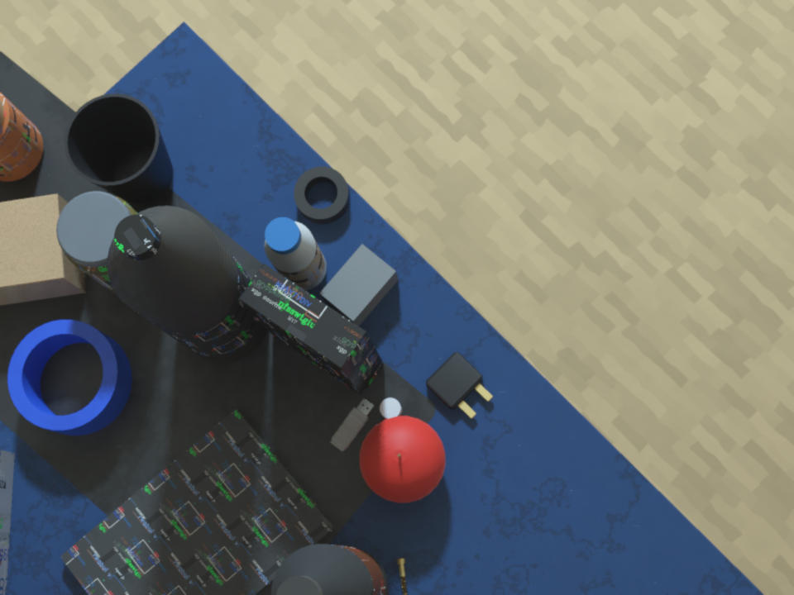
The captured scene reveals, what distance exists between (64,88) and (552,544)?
132.0 centimetres

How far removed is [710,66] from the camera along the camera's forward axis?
2.03 meters

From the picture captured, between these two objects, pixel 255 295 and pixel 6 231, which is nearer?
pixel 255 295

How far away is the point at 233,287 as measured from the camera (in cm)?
103.1

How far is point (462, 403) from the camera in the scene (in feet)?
3.80

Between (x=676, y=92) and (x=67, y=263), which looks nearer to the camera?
(x=67, y=263)

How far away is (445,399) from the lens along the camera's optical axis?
3.791 ft

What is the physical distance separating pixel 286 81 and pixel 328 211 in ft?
3.05

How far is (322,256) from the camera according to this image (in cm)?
118.4

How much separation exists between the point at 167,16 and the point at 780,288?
1.09 metres

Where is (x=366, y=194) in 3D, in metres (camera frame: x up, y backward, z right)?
(0.166, -2.025, -0.049)

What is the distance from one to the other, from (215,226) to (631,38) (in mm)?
1058

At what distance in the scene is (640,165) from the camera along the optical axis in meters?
2.00

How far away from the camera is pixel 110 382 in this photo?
1146 millimetres

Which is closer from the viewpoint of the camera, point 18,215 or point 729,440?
point 18,215

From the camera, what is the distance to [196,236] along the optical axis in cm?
95.5

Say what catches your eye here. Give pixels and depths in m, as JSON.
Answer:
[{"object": "charger", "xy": [456, 383], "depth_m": 1.158}, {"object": "plug", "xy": [351, 426], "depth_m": 1.163}]

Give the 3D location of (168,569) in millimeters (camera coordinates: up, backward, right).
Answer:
(-247, -1139, -207)
